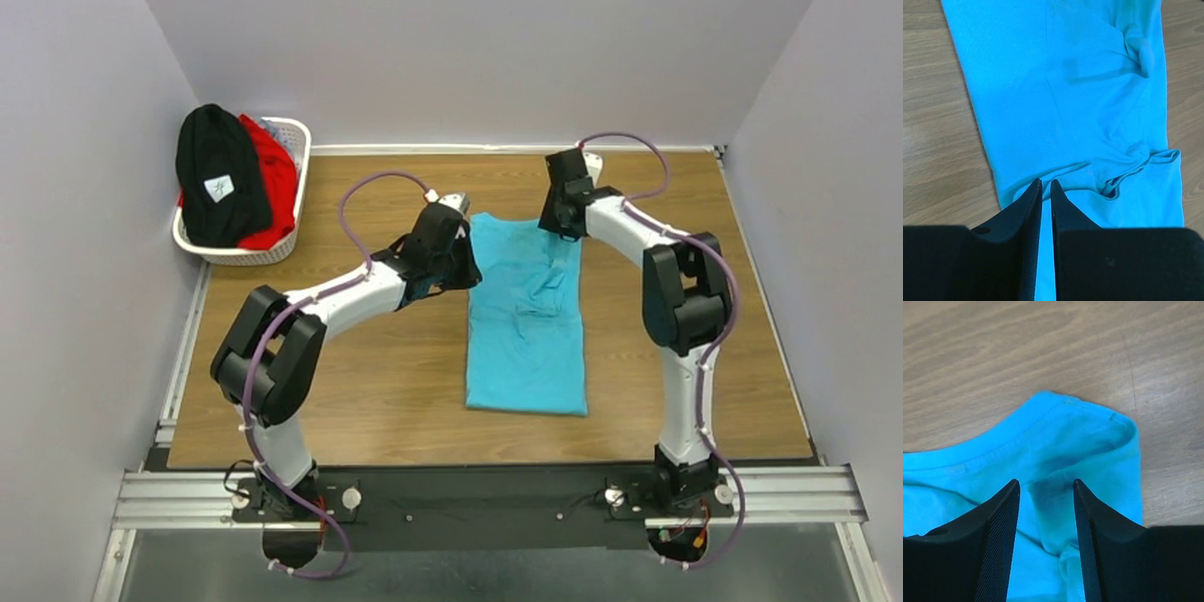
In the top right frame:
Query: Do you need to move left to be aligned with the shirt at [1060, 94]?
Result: nope
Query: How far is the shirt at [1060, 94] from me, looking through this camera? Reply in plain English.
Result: The shirt at [1060, 94] sits 9.1 inches from the camera.
